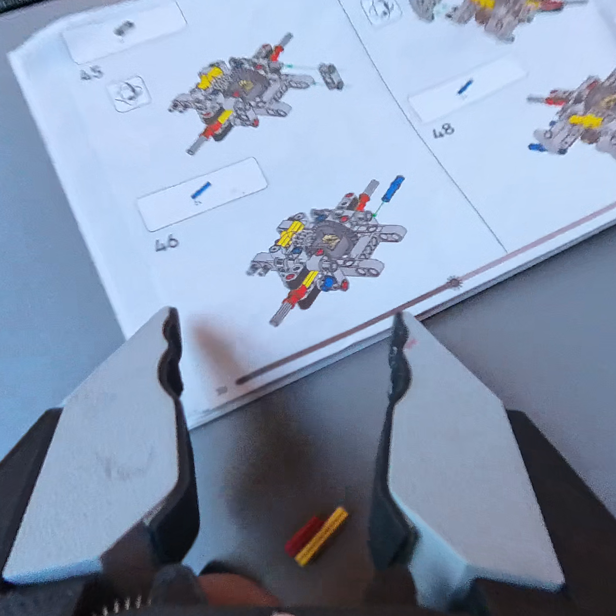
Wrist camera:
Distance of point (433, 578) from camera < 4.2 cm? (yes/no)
No.
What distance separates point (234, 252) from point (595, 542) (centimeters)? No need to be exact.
About 14 cm.
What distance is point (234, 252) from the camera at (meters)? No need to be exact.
About 0.17 m.
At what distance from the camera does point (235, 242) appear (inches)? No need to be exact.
About 7 in.
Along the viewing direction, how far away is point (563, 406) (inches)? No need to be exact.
About 7 in.
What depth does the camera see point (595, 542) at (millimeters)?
About 64 mm.
